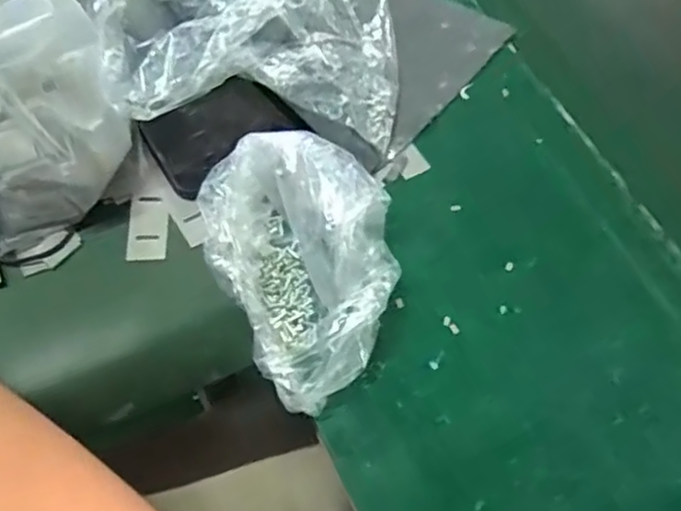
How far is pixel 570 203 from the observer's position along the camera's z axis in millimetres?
492

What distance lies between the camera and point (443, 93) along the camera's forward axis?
52.5 centimetres

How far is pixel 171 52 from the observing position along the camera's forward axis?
0.401 metres

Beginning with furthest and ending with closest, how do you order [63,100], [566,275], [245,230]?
[566,275]
[245,230]
[63,100]

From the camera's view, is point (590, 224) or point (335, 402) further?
point (590, 224)

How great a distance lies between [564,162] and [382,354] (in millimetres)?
210

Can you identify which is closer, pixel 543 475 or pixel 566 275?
pixel 543 475

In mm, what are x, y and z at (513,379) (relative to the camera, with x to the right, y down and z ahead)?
(110, 79, 429)

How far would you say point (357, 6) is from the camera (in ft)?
1.746

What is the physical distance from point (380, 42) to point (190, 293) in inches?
9.66

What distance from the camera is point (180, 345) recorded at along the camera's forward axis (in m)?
0.409

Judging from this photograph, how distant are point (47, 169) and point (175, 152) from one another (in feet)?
0.403

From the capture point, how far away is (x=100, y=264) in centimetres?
41.6

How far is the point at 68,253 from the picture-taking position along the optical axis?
0.417 meters

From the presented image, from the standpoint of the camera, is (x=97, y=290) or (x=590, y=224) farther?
(x=590, y=224)

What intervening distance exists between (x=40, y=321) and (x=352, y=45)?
1.002 ft

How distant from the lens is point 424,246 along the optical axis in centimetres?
46.6

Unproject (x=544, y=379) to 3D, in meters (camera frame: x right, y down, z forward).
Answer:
(0.130, 0.079, 0.432)

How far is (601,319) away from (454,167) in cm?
14.7

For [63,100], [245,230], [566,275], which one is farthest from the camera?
[566,275]

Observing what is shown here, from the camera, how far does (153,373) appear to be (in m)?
0.401

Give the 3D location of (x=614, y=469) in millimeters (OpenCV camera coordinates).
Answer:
(163, 127, 406)

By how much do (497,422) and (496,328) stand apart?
62mm
